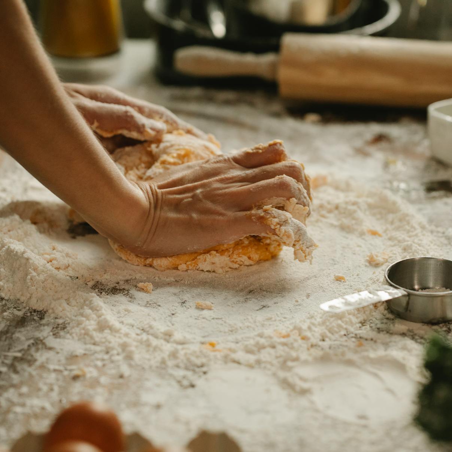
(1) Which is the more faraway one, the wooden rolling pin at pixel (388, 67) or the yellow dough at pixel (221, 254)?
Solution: wooden rolling pin
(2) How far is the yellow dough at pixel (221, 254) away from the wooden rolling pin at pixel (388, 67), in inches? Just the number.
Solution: 15.6
